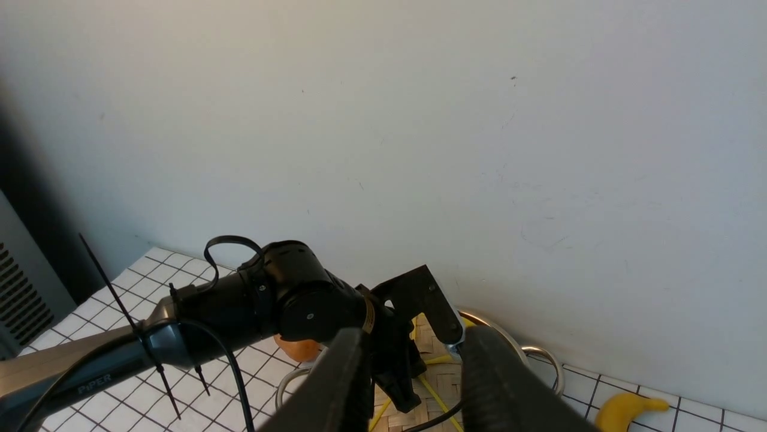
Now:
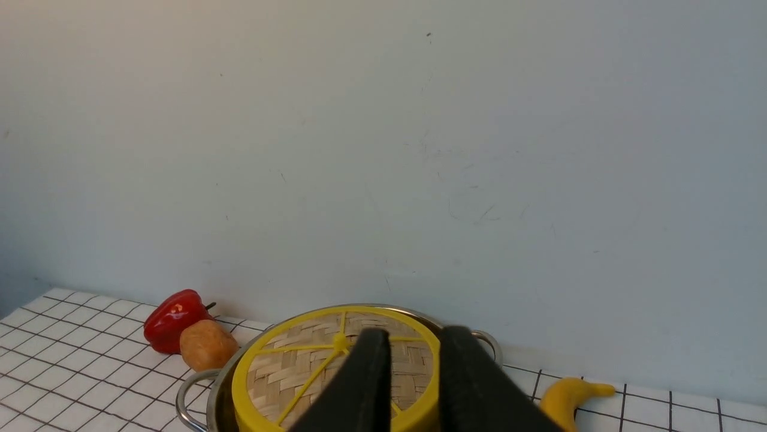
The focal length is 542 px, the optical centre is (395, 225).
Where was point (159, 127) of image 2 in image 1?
[243, 133]
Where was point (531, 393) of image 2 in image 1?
[587, 401]
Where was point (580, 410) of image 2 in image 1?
[633, 423]
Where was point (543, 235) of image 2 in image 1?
[614, 269]
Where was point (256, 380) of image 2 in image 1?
hidden
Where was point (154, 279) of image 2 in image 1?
[242, 254]
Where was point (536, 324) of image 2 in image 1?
[599, 339]
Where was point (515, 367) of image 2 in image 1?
[573, 371]
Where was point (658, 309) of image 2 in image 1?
[722, 344]
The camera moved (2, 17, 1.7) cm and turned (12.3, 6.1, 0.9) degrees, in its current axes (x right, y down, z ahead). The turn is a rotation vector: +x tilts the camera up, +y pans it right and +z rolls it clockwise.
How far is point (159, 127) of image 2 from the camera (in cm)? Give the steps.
Same point in image 1: (243, 133)
Lens distortion: small
Corrected for the turn = (243, 133) rotated by (-12.3, -6.1, -0.9) degrees = (180, 252)
Shift in y = 252 - 127 = 125 px
Pixels from centre = 252 - 225 = 27 px
Depth = (focal length × move down - pixels from centre × move ahead) / shift = (542 × 17 - 27 × 1.7) / 125 = (9214 - 45.9) / 125 = 9168.1 / 125 = 73.3 cm
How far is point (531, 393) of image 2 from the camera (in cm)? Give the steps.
Same point in image 1: (587, 401)
Lens distortion: small
Corrected for the turn = (587, 401) rotated by (-12.3, -6.1, -0.9) degrees = (543, 530)
Shift in y = 530 - 393 = 137 px
Pixels from centre = 530 - 225 = 305 px
Depth = (focal length × move down - pixels from centre × move ahead) / shift = (542 × 17 - 305 × 1.7) / 137 = (9214 - 518.5) / 137 = 8695.5 / 137 = 63.5 cm
